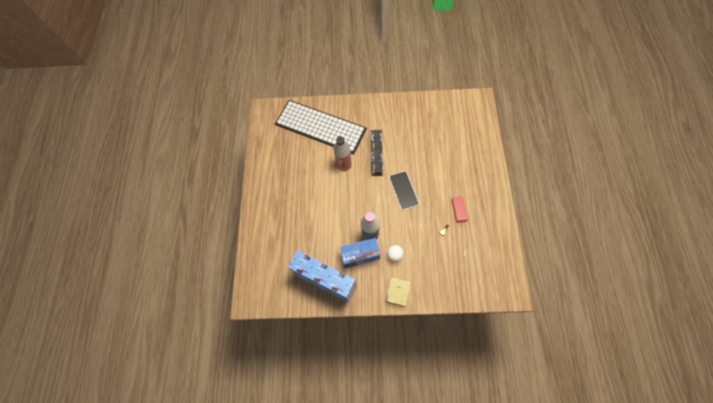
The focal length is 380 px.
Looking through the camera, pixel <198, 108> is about 2.43 m away.
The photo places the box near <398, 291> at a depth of 1.29 m.
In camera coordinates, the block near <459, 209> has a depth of 1.38 m.
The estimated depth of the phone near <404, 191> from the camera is 1.44 m.
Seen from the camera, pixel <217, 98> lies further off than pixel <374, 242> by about 1.14 m.
